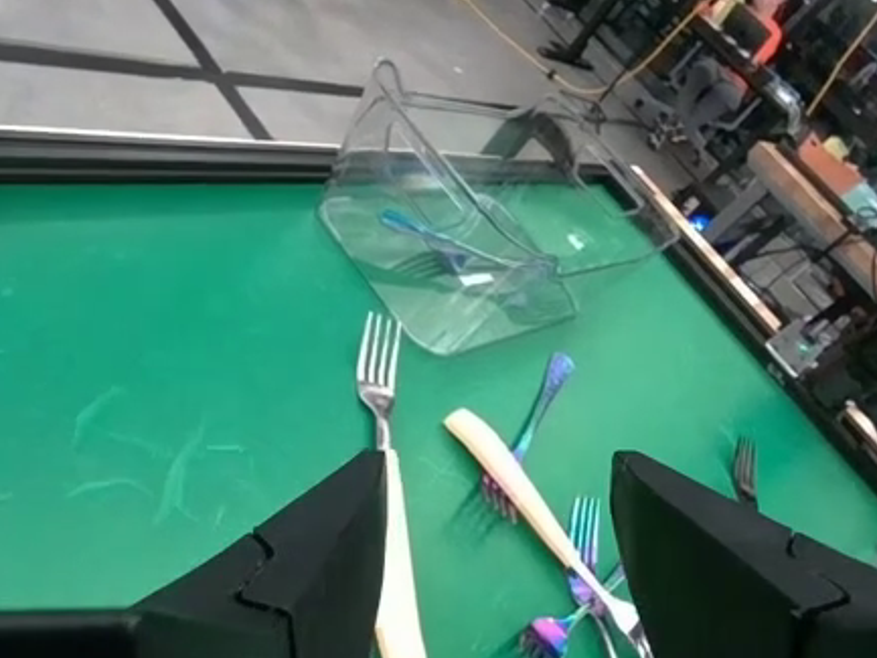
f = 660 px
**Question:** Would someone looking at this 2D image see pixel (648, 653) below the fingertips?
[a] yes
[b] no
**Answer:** [a]

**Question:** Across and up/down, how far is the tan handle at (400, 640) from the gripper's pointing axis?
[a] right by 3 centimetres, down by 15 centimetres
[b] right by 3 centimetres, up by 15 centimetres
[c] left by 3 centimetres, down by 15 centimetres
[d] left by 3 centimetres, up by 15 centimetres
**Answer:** [c]

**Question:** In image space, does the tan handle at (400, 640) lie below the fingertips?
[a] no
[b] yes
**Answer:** [b]

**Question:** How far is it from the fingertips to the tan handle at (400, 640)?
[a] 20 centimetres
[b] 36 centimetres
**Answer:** [a]

